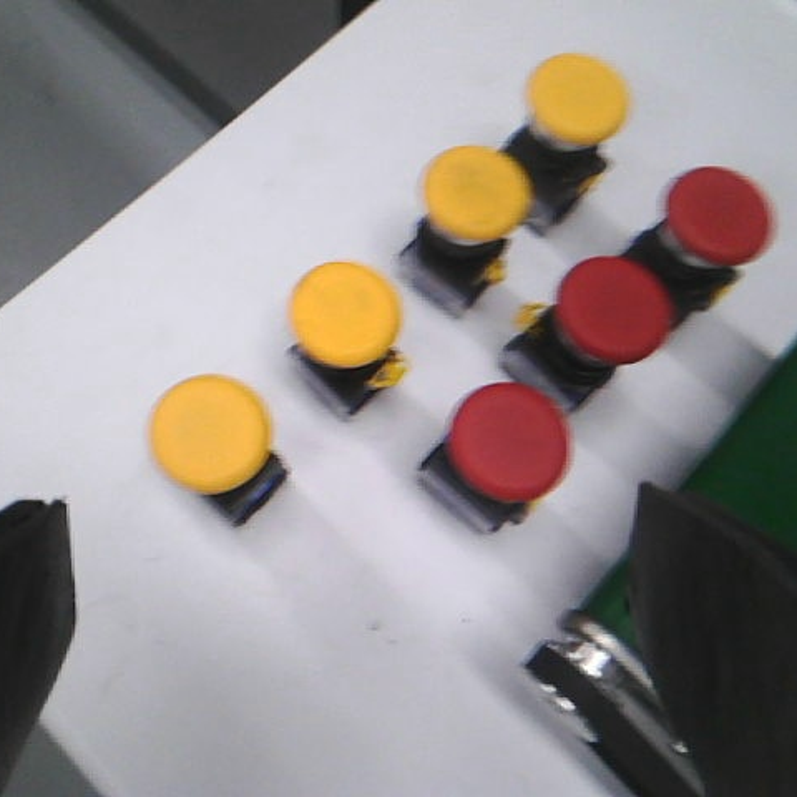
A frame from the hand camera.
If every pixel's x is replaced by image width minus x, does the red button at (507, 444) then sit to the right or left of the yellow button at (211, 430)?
left

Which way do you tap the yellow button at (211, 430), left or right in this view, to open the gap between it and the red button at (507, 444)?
left

